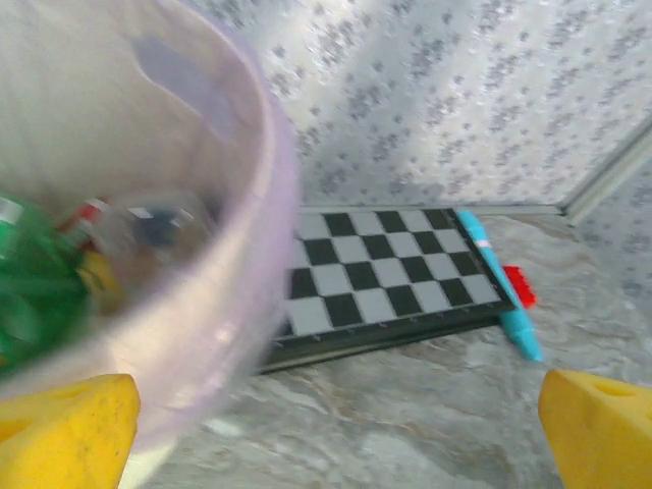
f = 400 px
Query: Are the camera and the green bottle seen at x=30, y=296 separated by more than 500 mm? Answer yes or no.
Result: no
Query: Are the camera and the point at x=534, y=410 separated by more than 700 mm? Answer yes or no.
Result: no
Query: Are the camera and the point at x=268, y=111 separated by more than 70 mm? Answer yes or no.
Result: yes
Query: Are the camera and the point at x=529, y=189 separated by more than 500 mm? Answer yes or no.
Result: yes
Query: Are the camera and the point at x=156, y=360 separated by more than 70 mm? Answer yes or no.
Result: yes
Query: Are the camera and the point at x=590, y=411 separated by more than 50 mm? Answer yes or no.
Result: yes
